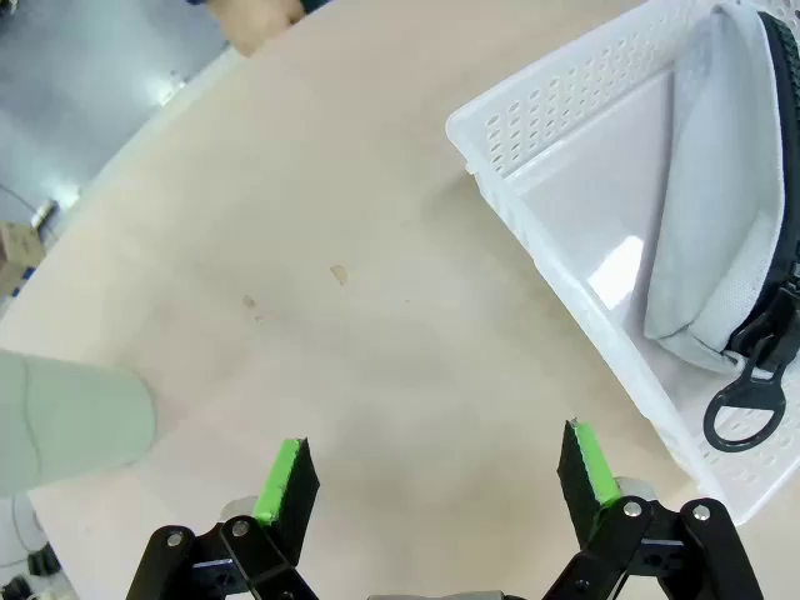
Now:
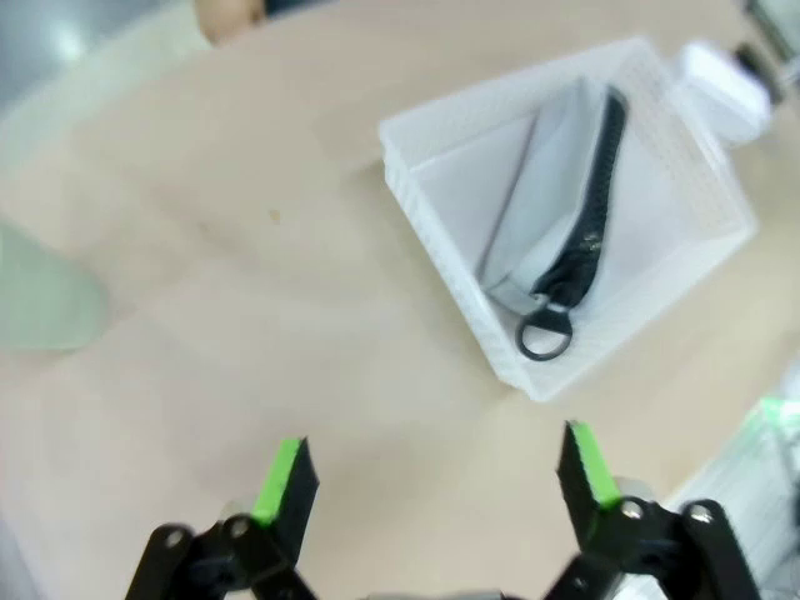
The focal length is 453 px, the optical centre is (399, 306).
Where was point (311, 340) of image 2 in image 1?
[409, 442]
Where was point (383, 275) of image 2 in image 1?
[501, 338]
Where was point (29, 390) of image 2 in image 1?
[91, 502]
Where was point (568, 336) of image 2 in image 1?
[778, 412]
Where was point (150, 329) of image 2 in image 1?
[205, 437]
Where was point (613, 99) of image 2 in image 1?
[771, 27]
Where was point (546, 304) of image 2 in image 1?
[750, 370]
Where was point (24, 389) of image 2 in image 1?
[87, 500]
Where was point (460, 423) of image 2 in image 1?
hidden
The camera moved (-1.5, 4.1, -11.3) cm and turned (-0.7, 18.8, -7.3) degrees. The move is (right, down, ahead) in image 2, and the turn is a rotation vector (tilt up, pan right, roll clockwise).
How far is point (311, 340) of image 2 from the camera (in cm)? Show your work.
In image 1: (409, 442)
Lens distortion: small
Corrected for the turn = (409, 442) rotated by (0.7, -18.8, 7.3) degrees = (238, 434)
Parallax in y = 434 - 340 = 94 px
Pixels from centre = 434 - 306 = 128 px
Depth = (focal length * move down - pixels from centre * move ahead) / parallax = (453 * 4.1 - 128 * (-11.3)) / 94 = (1857.3 - (-1446.4)) / 94 = 3303.7 / 94 = 35.1 cm
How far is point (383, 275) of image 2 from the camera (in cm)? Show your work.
In image 1: (501, 338)
Lens distortion: small
Corrected for the turn = (501, 338) rotated by (0.7, -18.8, 7.3) degrees = (346, 335)
Parallax in y = 335 - 275 = 60 px
Pixels from centre = 335 - 306 = 29 px
Depth = (focal length * move down - pixels from centre * move ahead) / parallax = (453 * 4.1 - 29 * (-11.3)) / 60 = (1857.3 - (-327.7)) / 60 = 2185 / 60 = 36.4 cm
